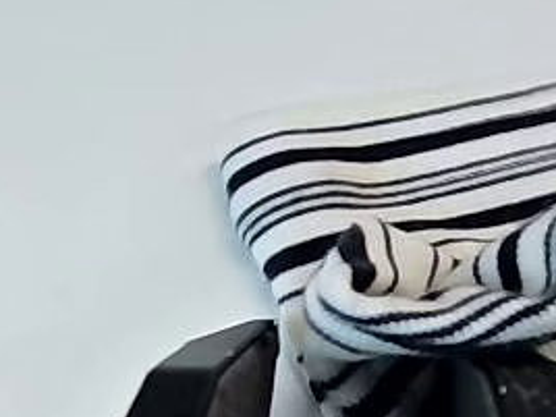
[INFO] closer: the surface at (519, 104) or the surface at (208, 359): The surface at (208, 359).
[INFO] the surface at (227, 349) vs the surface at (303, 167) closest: The surface at (227, 349).
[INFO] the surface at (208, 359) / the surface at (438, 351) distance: 28 mm.
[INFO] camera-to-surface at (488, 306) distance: 77 mm.
